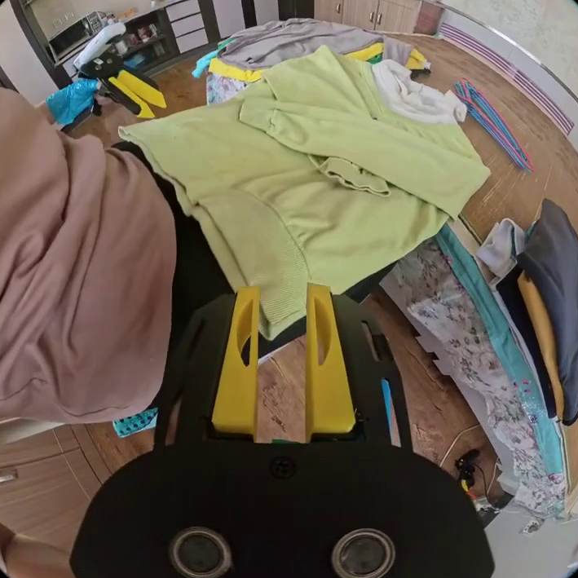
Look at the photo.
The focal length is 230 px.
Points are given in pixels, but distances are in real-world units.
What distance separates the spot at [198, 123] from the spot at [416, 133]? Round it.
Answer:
About 53cm apart.
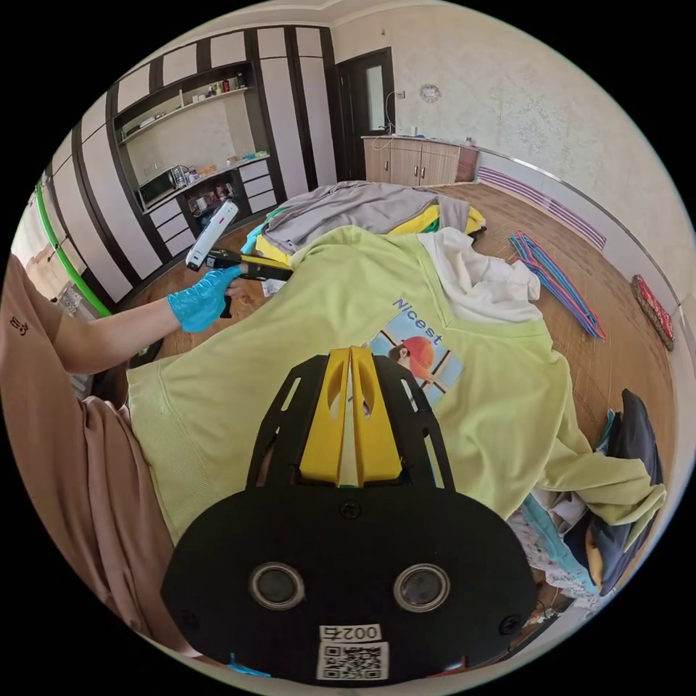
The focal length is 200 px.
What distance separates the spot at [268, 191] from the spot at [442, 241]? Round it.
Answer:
About 338cm apart.
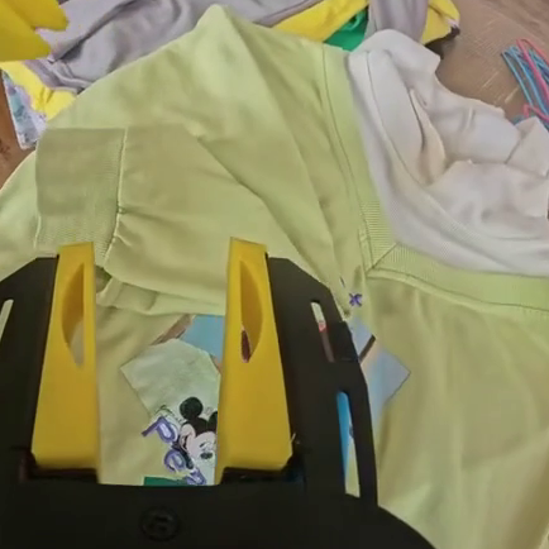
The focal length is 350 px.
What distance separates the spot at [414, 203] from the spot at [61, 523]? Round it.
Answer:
About 37cm apart.
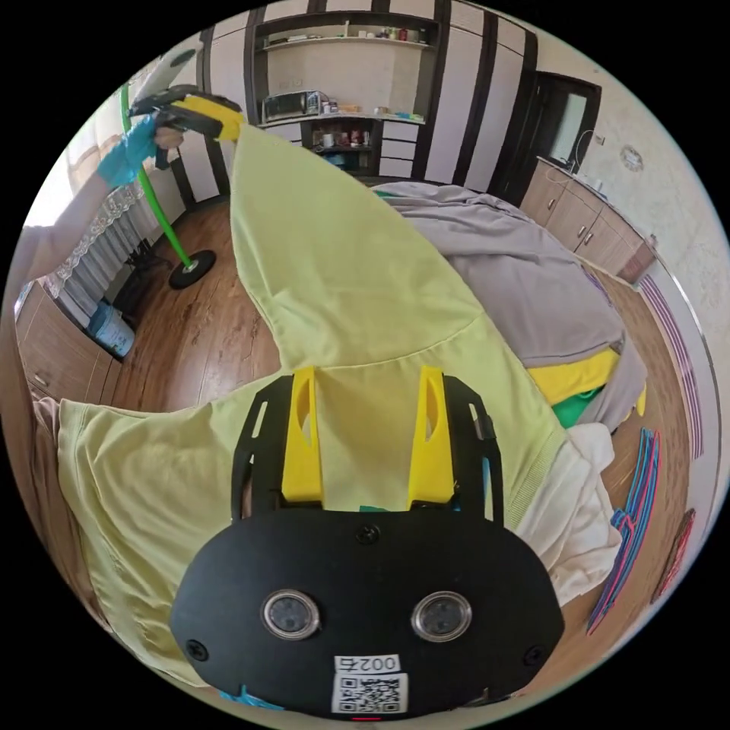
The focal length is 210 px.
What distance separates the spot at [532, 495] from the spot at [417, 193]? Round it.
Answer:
About 68cm apart.
